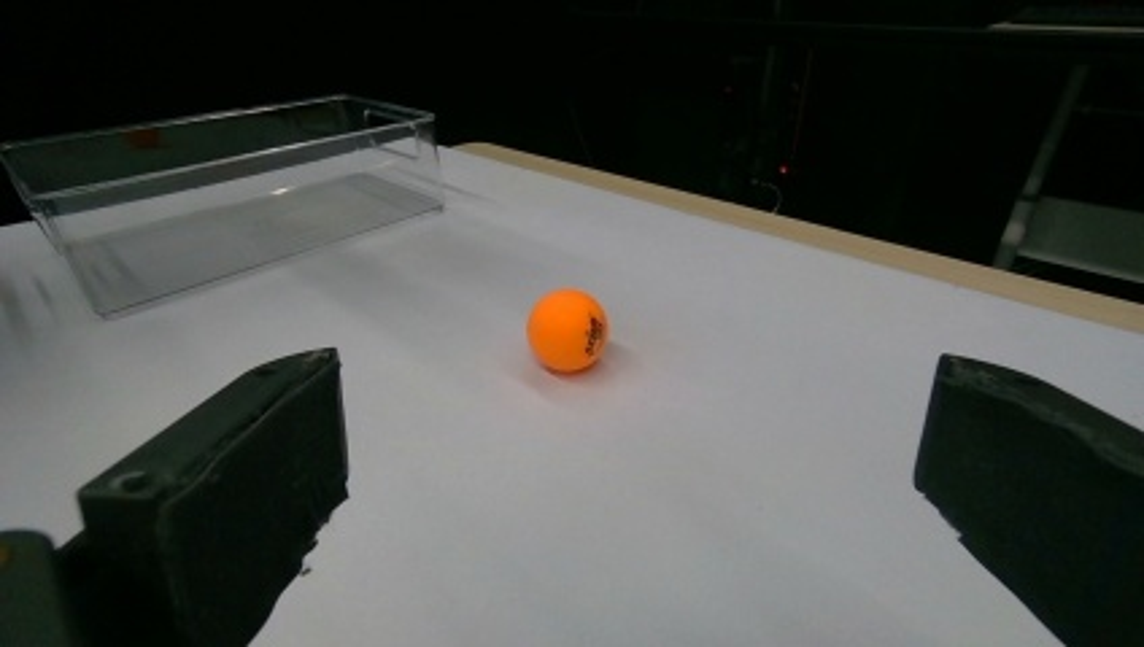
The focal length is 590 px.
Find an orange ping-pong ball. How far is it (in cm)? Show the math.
Position in the image: (570, 316)
Endpoints: (527, 330), (608, 330)
Size in the image = 608 - 527 = 81 px
Real size ~ 3.8 cm
Distance from the camera = focal length * real size / size in the image = 590 * 3.8 / 81 = 27.7 cm
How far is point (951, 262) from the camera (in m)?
0.43
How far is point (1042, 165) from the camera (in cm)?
130.2
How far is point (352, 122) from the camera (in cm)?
51.0
